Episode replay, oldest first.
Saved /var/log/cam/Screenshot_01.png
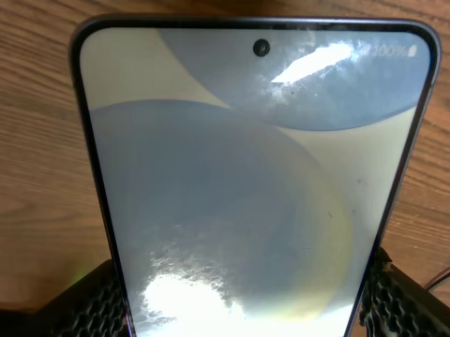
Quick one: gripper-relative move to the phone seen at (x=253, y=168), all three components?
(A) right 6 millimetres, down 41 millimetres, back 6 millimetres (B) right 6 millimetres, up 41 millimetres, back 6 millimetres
B
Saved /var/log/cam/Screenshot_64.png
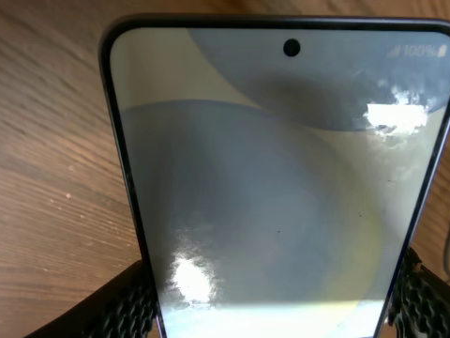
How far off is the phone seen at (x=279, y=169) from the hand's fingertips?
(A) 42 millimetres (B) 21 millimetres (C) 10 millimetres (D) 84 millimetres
A
